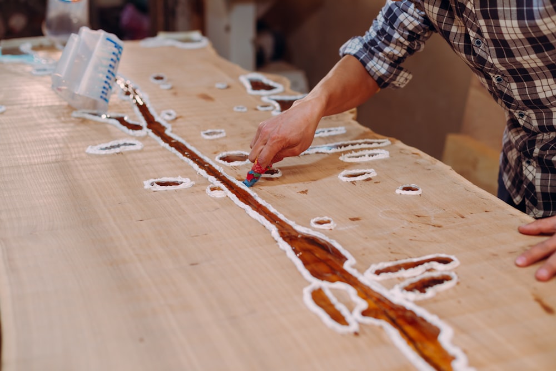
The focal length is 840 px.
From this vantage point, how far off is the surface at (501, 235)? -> Approx. 1.24 m
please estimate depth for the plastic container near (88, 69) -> Approx. 1.61 m
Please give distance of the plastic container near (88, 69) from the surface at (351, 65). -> Approx. 0.50 m
